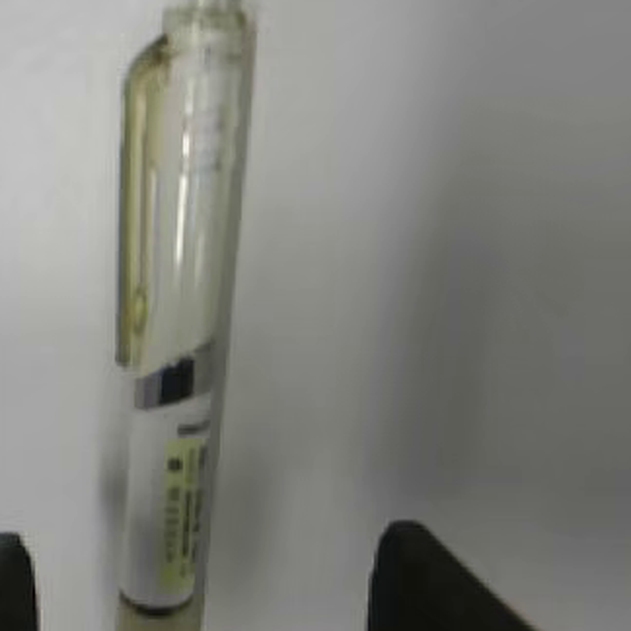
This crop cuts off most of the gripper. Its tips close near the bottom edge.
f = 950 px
How far do the arm's fingertips sit from the pen located at <168, 489> in inches? Reply in plain English. The straight-line distance between the gripper tips and the pen located at <168, 489> is 0.8 inches.
